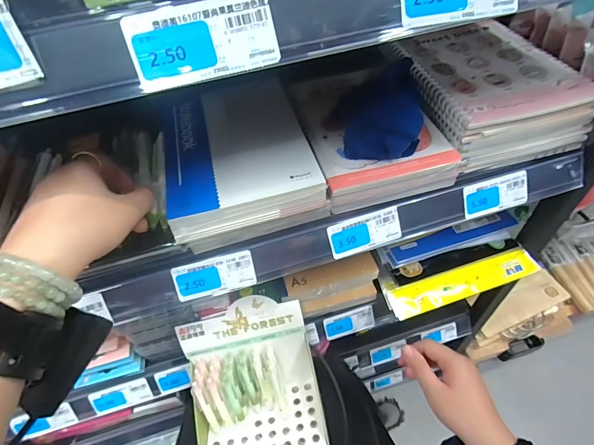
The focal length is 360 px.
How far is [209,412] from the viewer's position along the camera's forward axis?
462 millimetres

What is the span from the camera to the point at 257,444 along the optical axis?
18.38 inches

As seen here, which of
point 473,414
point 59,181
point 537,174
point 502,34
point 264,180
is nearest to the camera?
point 59,181

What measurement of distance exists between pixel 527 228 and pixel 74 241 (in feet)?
1.867

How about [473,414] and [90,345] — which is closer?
[90,345]

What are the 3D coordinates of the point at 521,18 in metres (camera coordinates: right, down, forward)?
(0.285, -0.260, 0.458)

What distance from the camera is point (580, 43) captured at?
391mm

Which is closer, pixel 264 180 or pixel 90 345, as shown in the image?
pixel 90 345

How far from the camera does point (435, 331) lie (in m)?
0.750

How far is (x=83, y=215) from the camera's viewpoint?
240mm

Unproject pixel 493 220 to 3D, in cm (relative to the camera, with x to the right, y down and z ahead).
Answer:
(31.1, -0.3, 57.0)

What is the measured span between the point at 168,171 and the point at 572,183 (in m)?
0.467

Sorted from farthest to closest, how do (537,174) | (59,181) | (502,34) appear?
(537,174) → (502,34) → (59,181)

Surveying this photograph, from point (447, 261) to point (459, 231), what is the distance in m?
0.051

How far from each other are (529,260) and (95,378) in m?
0.643

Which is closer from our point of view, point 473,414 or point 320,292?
point 473,414

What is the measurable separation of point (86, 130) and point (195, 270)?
242 mm

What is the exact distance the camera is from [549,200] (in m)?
0.480

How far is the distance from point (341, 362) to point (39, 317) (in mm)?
535

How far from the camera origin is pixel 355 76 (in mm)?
474

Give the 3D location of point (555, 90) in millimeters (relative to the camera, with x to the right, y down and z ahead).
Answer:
(259, -133, 361)

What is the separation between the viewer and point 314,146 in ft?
1.287

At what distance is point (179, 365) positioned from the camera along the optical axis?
51.6 cm
